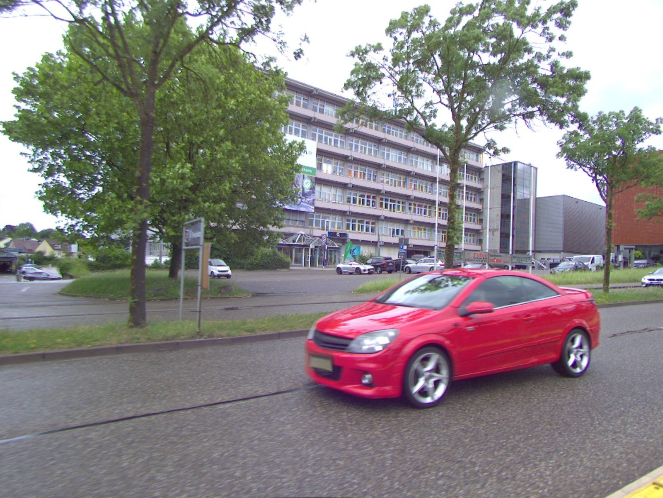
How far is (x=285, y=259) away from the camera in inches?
1873

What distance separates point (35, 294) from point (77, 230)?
197 inches

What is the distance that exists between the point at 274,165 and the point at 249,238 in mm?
3864

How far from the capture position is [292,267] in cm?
4649

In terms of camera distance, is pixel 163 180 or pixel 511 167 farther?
pixel 511 167

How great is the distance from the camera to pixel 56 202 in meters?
15.1

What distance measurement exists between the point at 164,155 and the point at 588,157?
1769 cm

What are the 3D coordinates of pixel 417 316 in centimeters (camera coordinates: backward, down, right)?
(-497, 79, 103)

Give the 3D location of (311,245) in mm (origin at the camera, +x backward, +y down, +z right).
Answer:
(-56281, -502, -2788)

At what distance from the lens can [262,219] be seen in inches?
730

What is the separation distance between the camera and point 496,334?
4800 mm

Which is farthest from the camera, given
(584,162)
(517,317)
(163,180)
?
(584,162)

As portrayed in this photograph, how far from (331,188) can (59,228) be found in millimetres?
49803

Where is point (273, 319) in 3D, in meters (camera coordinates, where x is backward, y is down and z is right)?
(-9.07, 1.52, -1.31)

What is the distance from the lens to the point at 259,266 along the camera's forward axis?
4652 centimetres

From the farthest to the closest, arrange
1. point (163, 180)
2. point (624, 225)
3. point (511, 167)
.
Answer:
point (624, 225), point (511, 167), point (163, 180)

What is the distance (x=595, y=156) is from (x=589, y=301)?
1423 centimetres

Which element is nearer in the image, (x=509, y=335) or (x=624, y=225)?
(x=509, y=335)

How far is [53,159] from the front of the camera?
17241 mm

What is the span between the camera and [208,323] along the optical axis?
27.3 feet

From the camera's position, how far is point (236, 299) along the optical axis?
15.0 metres

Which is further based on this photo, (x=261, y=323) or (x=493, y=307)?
(x=261, y=323)

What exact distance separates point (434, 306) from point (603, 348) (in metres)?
2.82
